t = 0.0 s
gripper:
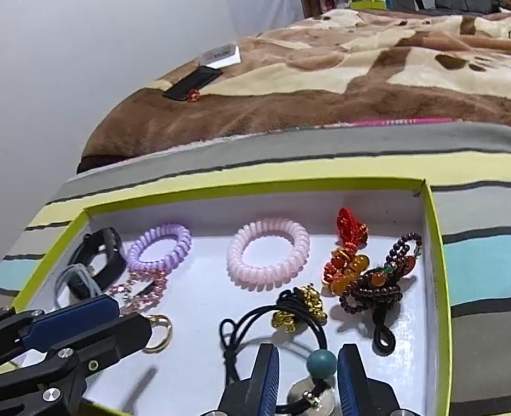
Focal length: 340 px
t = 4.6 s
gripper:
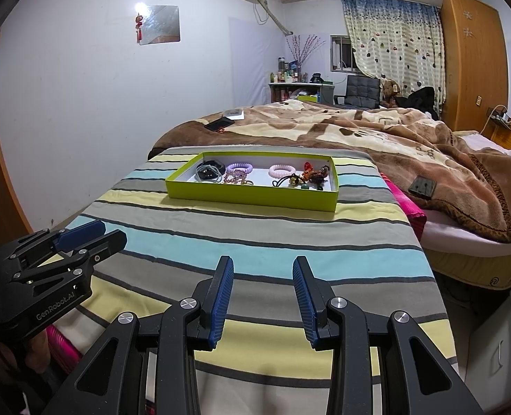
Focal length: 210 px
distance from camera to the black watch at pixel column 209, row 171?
39.9 cm

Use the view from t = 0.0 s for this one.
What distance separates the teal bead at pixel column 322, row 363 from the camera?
12.4 cm

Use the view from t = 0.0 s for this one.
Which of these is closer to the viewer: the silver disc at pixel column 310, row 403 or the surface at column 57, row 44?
the silver disc at pixel column 310, row 403

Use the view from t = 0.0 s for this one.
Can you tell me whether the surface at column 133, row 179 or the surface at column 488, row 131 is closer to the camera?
the surface at column 488, row 131

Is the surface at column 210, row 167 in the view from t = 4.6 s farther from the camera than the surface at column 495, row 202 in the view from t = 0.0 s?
yes

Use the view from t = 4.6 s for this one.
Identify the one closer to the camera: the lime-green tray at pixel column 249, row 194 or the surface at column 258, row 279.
the surface at column 258, row 279

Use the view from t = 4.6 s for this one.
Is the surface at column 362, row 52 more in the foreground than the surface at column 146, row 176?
no

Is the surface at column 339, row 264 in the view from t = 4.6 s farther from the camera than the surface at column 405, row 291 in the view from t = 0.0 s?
yes

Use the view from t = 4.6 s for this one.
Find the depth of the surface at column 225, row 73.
186.9 cm

